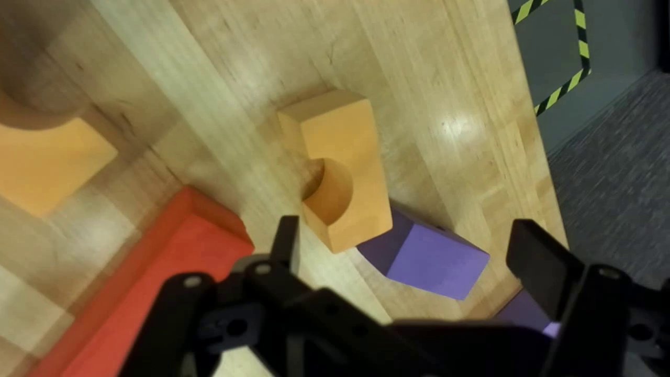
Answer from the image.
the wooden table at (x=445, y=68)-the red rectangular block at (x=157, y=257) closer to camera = The red rectangular block.
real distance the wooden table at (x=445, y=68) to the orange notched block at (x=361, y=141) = 0.091 m.
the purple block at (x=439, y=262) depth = 0.238 m.
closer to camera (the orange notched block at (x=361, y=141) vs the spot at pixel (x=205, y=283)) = The spot at pixel (x=205, y=283).
